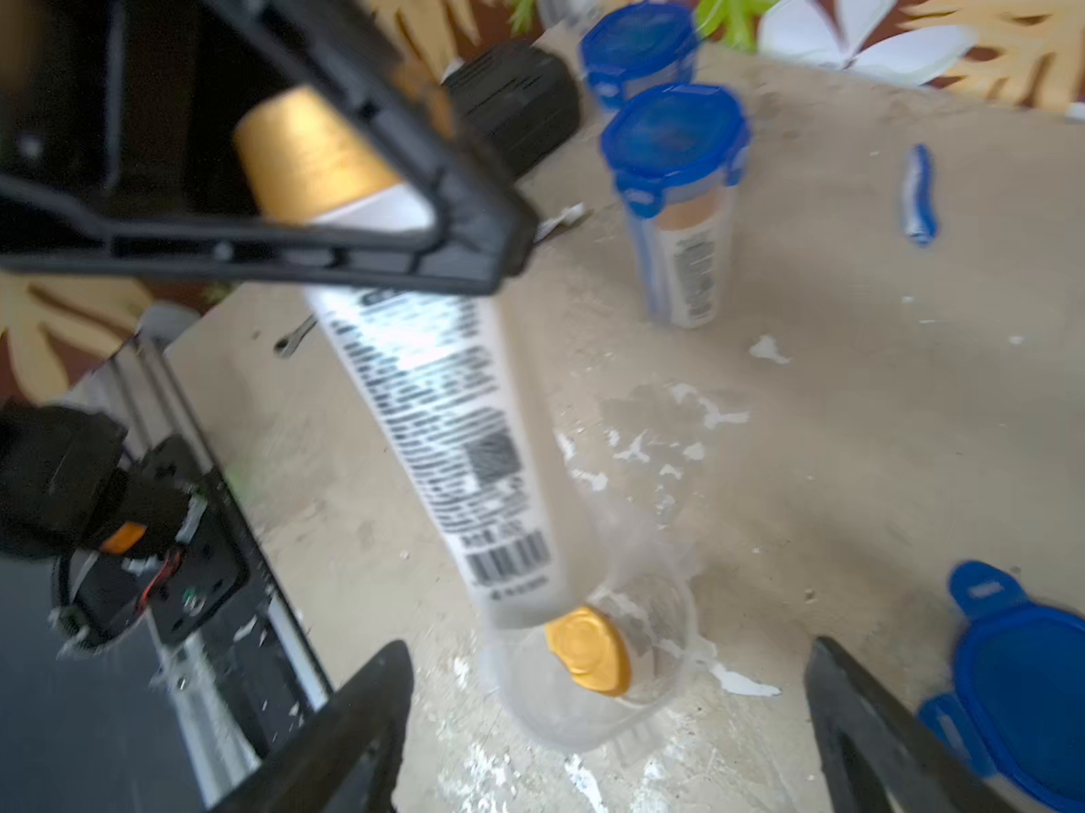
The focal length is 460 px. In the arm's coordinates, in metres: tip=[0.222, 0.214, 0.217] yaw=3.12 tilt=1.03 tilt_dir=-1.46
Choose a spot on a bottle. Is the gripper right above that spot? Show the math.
Bottle: pixel (430, 351)
Where the gripper would land: (684, 693)
Gap right in the picture: about -0.030 m
Gap up in the picture: about 0.052 m
Picture right, in the arm's axes = (cos(yaw), sin(yaw)) = (cos(3.12), sin(3.12)) = (-1.000, 0.022)
Picture up, in the arm's axes = (-sin(yaw), cos(yaw)) = (-0.022, -1.000)
Move = gap right * picture right + gap up * picture up = -0.030 * (-1.000, 0.022) + 0.052 * (-0.022, -1.000) = (0.029, -0.053) m
Target = tip + move = (0.222, 0.214) + (0.029, -0.053) = (0.251, 0.161) m
Length of the move = sqrt(0.029^2 + (-0.053)^2) = 0.060 m
Lined up (within 0.02 m)? 0.060 >= 0.02, so no
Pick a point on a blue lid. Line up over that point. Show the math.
Blue lid: pixel (679, 133)
Where the gripper would land: (684, 693)
Gap right in the picture: about 0.029 m
Gap up in the picture: about 0.264 m
Picture right, in the arm's axes = (cos(yaw), sin(yaw)) = (cos(3.12), sin(3.12)) = (-1.000, 0.022)
Picture up, in the arm's axes = (-sin(yaw), cos(yaw)) = (-0.022, -1.000)
Move = gap right * picture right + gap up * picture up = 0.029 * (-1.000, 0.022) + 0.264 * (-0.022, -1.000) = (-0.035, -0.263) m
Target = tip + move = (0.222, 0.214) + (-0.035, -0.263) = (0.187, -0.049) m
Length of the move = sqrt((-0.035)^2 + (-0.263)^2) = 0.265 m
Lined up already (within 0.02 m)? 0.265 >= 0.02, so no
